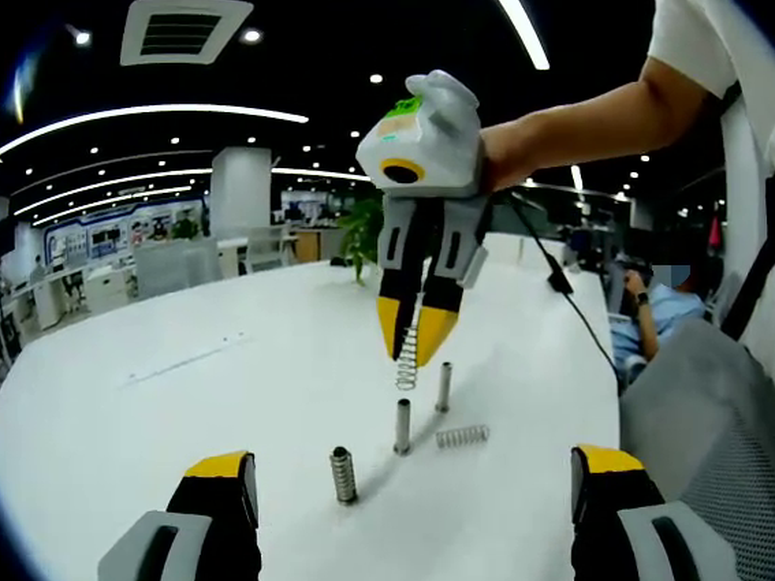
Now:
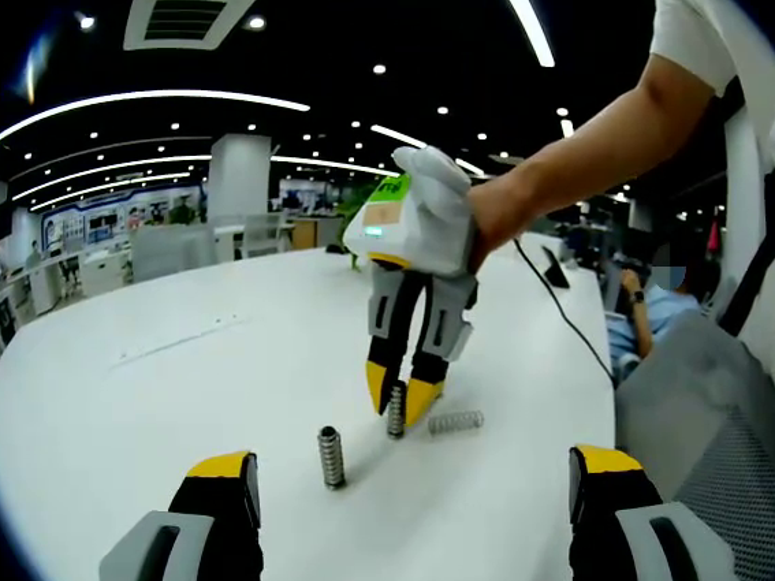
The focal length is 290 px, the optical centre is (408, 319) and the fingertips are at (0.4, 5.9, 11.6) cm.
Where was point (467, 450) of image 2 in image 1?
[474, 463]
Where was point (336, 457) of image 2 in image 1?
[348, 475]
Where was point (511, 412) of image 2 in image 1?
[517, 421]
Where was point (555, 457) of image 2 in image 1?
[558, 462]
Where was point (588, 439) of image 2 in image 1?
[591, 440]
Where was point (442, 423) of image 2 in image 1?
[449, 437]
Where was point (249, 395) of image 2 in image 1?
[259, 414]
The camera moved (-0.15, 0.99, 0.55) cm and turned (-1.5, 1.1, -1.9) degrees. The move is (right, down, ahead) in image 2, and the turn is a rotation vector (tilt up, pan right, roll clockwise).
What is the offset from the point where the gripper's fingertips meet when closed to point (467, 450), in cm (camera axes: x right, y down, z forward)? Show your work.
In image 1: (474, 463)
Lens distortion: too large to triangulate
Depth by eye ≈ 24.2 cm
Right of the camera ≈ 5.4 cm
Down from the camera ≈ 12.0 cm
From the fingertips = (right, down, depth) − fingertips = (5.4, 12.0, 24.2) − (0.4, 5.9, 11.6) = (5.0, 6.1, 12.6) cm
Is that point where the fingertips would close? no
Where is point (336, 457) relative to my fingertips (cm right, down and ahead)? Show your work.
In image 1: (348, 475)
Lens distortion: too large to triangulate
Depth by eye ≈ 18.0 cm
Right of the camera ≈ -4.9 cm
Down from the camera ≈ 9.5 cm
From the fingertips = (right, down, depth) − fingertips = (-4.9, 9.5, 18.0) − (0.4, 5.9, 11.6) = (-5.3, 3.6, 6.4) cm
Is that point where the fingertips would close? no
